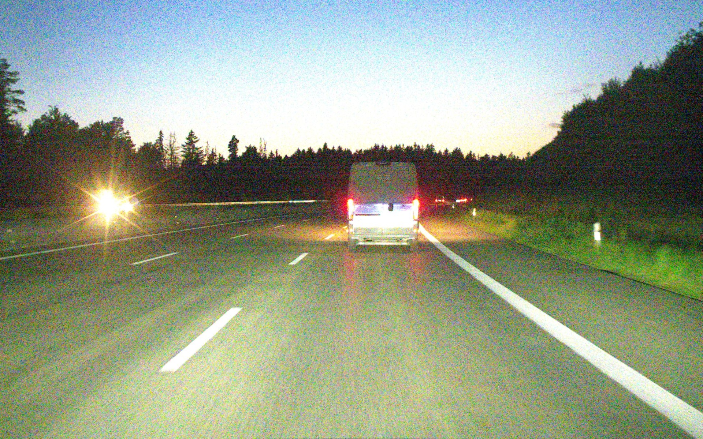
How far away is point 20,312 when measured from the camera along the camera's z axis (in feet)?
52.8

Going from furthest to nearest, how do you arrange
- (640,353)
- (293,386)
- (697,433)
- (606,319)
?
(606,319)
(640,353)
(293,386)
(697,433)

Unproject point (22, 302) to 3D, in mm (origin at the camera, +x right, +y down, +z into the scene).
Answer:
(-4547, 1217, 17490)

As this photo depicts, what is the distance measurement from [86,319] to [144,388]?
5.73 m

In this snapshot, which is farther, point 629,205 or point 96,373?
point 629,205

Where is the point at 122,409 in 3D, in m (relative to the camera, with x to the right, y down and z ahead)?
(-1.62, 1.38, 8.96)

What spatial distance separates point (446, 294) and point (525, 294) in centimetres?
125

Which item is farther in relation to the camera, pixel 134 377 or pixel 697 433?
pixel 134 377

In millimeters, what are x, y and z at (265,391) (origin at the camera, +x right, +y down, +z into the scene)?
(-661, 1382, 9884)

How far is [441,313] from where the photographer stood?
16.6 m

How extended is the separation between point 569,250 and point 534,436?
87.7 feet

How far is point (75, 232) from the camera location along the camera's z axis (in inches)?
1631

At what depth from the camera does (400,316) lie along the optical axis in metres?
16.1

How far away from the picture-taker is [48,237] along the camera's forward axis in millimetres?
38153

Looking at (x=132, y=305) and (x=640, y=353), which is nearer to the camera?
(x=640, y=353)

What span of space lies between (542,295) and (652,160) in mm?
39790

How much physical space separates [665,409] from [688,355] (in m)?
3.33

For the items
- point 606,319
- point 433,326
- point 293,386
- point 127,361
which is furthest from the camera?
point 606,319

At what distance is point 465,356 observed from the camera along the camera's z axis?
12.1 m

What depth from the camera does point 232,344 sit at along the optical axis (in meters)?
13.0

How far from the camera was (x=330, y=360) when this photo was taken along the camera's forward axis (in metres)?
11.8

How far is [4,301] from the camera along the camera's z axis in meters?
17.9

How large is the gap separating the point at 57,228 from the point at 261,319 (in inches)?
1001
